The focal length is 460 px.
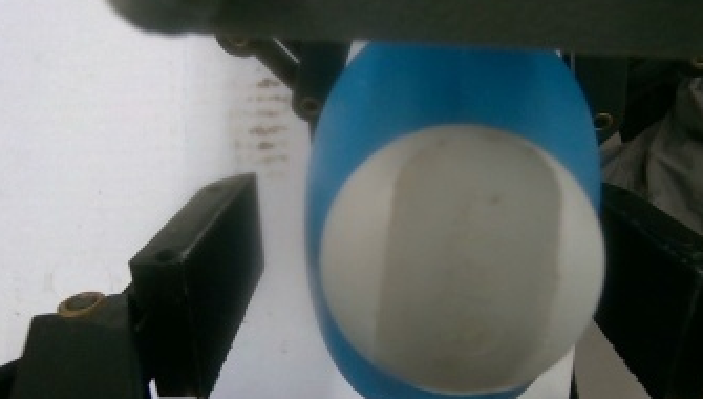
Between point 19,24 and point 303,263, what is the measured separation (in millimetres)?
275

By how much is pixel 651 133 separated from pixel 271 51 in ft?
1.672

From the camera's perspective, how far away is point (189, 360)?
0.253ft

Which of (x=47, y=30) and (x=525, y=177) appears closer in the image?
(x=525, y=177)

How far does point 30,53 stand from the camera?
0.342 metres

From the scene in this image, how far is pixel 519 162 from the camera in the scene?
6.1 centimetres

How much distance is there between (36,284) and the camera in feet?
1.199

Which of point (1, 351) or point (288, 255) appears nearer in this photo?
point (288, 255)

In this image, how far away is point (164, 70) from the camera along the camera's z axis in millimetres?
336

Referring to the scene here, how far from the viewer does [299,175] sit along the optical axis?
33.7cm

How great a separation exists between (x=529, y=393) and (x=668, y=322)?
31.9 cm

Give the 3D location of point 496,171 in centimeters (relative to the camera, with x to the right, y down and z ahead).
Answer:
(2.0, -0.4, 6.2)

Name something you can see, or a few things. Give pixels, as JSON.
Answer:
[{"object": "white cap", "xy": [460, 261]}]

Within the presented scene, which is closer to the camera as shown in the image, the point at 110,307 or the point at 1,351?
the point at 110,307

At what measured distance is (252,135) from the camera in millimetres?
337

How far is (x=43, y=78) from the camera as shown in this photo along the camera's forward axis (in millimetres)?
344

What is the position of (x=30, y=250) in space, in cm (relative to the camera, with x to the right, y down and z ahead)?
(-25.0, 4.0, 36.2)

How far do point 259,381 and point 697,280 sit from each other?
0.347 m
